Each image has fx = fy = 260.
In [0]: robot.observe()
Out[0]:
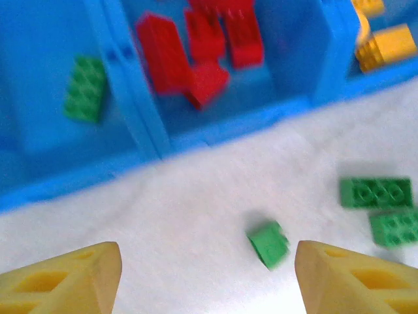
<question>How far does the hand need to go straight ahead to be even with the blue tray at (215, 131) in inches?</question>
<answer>5.5 inches</answer>
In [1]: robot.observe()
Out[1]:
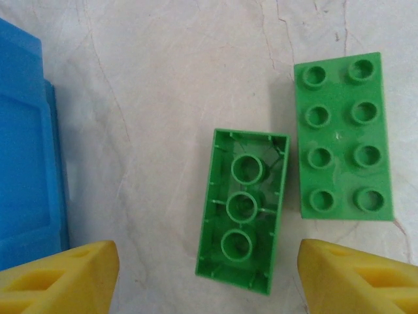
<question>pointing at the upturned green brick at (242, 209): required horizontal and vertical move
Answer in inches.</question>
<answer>right by 0.6 inches, then up by 0.1 inches</answer>
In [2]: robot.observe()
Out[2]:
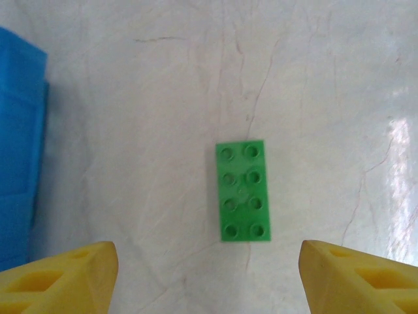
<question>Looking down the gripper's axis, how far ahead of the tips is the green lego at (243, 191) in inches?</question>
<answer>2.7 inches</answer>
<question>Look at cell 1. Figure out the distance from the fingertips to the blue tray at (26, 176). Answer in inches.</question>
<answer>3.9 inches</answer>
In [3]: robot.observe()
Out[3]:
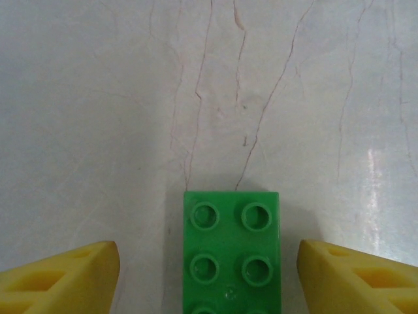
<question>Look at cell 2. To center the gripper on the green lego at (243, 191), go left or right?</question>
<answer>right</answer>
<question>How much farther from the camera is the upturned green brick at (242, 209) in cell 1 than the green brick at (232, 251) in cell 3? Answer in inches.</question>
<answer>1.2 inches</answer>
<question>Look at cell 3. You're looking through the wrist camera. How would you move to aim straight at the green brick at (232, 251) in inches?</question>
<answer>right by 0.3 inches, then up by 0.4 inches</answer>
